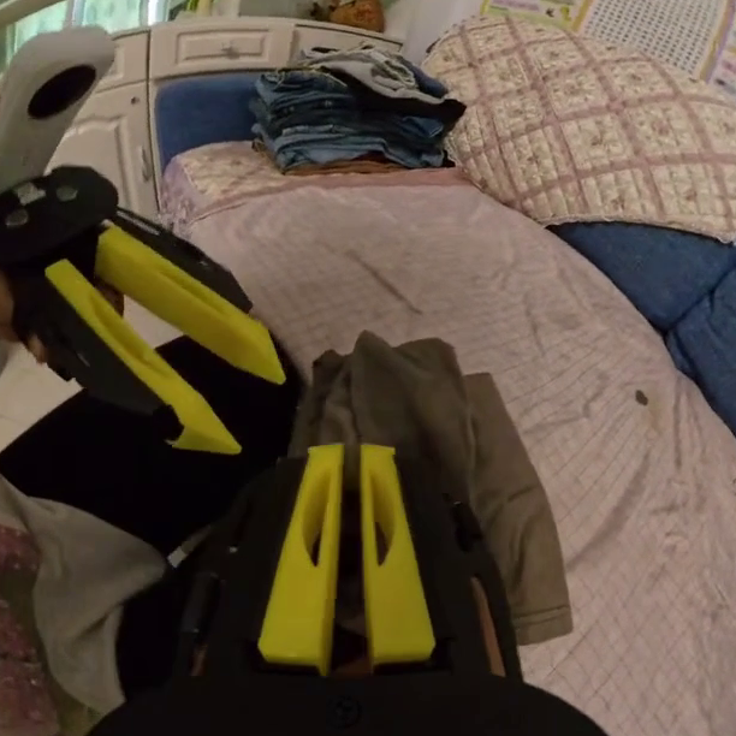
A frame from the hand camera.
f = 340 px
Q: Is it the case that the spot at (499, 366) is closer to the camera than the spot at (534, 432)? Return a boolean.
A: false
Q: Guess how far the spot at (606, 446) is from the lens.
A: 309 millimeters
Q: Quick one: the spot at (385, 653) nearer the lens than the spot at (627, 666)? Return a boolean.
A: true
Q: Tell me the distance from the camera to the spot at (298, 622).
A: 52 millimeters
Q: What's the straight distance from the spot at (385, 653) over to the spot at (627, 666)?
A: 314 millimeters
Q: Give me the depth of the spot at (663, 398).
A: 404 millimeters
